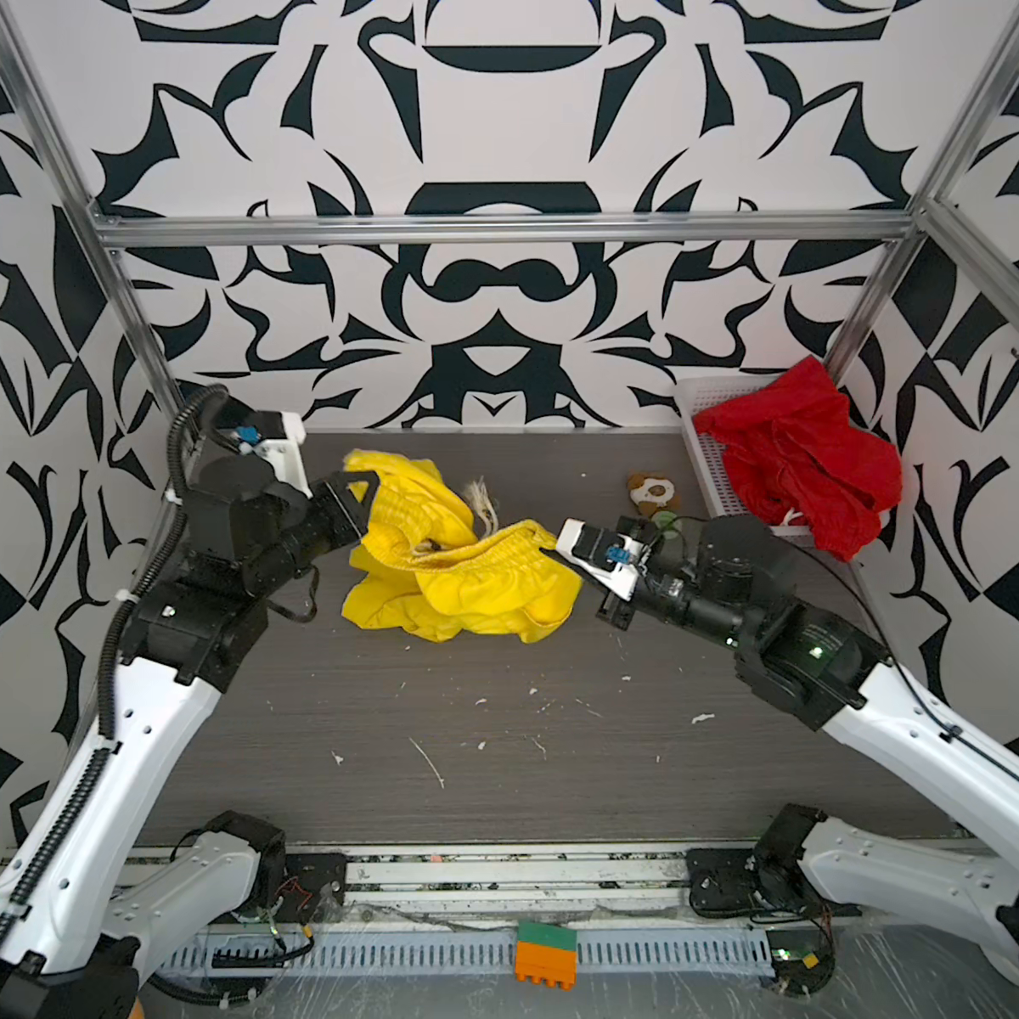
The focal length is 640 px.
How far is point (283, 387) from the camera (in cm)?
120.4
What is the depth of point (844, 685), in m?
0.476
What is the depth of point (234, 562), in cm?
48.9
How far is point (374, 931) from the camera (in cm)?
72.4
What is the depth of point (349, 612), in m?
0.978
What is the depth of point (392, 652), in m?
0.955
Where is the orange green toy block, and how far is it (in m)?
(547, 953), 0.701 m
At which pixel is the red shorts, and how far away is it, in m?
(792, 446), 1.072 m
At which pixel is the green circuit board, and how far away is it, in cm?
(801, 956), 72.1 cm
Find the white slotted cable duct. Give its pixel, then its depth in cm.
(472, 948), 71.9 cm
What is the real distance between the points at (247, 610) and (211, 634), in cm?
3.5
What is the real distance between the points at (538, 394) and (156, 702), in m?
0.930
